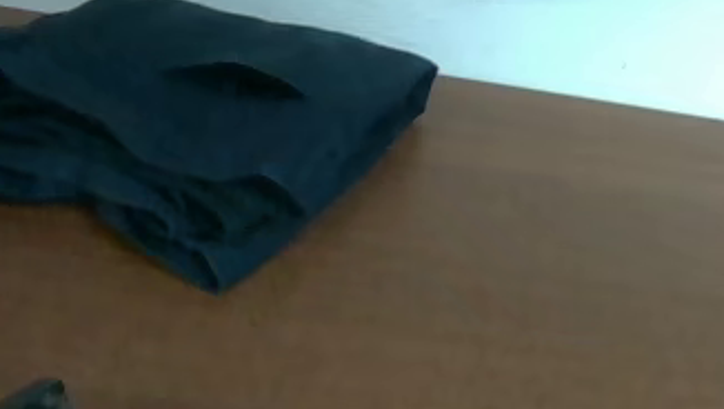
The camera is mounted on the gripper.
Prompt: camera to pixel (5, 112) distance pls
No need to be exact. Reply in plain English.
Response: The depth of pixel (5, 112) is 41 centimeters.

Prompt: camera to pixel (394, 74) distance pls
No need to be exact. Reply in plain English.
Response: The depth of pixel (394, 74) is 49 centimeters.

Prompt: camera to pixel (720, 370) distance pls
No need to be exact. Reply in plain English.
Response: The depth of pixel (720, 370) is 35 centimeters.

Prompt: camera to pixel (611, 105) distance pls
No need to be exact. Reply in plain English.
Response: The depth of pixel (611, 105) is 60 centimeters.

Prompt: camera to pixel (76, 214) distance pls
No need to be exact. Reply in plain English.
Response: The depth of pixel (76, 214) is 41 centimeters.

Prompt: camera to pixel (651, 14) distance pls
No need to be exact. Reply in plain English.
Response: The depth of pixel (651, 14) is 56 centimeters.

